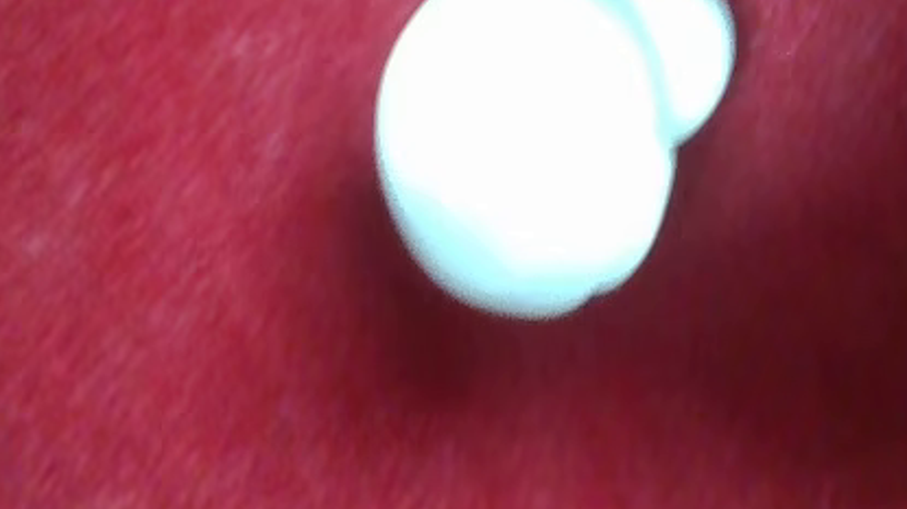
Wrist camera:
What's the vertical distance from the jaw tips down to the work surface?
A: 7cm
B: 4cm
A
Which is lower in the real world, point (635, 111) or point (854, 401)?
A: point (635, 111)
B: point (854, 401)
B
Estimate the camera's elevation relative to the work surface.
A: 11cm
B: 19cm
B
